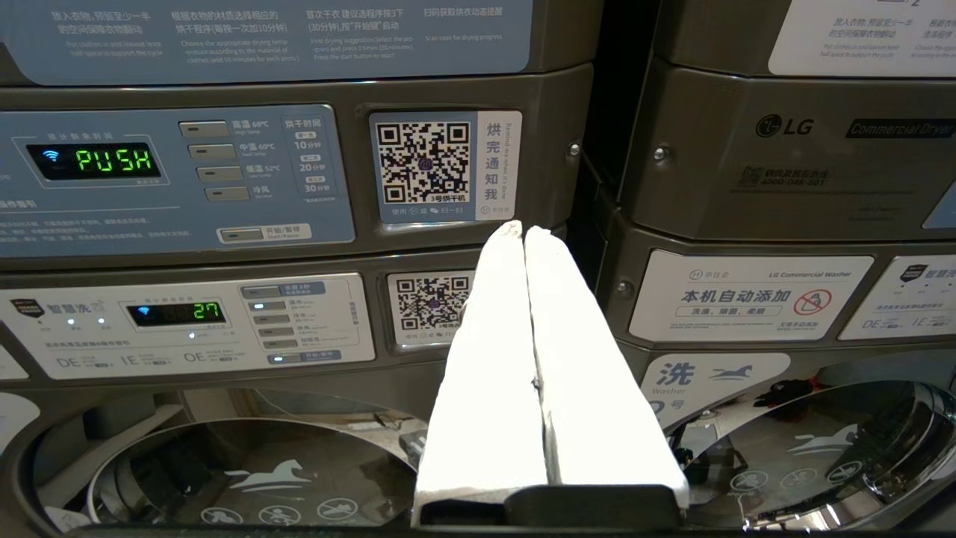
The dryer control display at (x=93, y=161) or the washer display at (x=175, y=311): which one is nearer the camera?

The dryer control display.

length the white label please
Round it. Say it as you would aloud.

Twenty centimetres.

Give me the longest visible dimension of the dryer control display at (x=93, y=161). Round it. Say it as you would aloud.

Seven centimetres.

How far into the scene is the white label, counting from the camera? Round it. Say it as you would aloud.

Forty-four centimetres.

